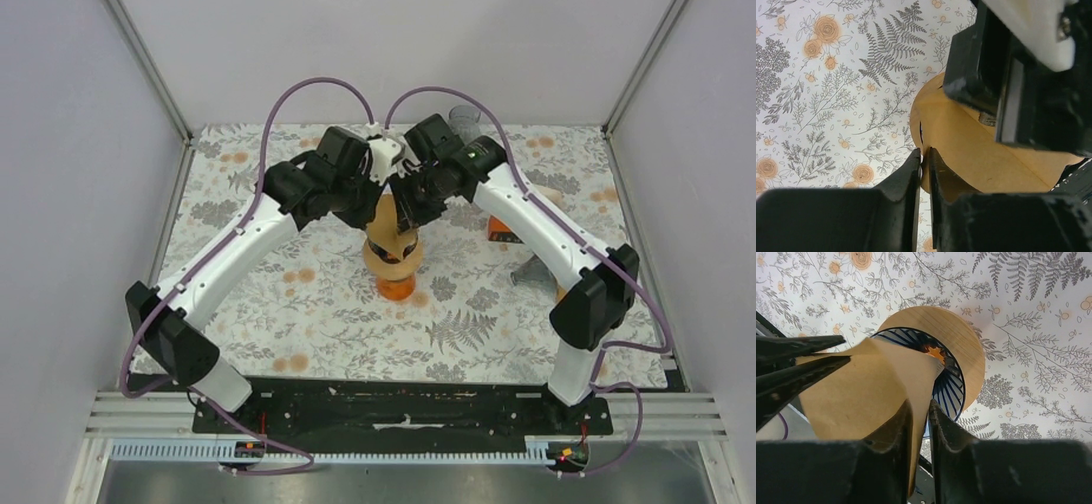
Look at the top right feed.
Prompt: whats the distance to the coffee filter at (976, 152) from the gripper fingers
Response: 5.4 cm

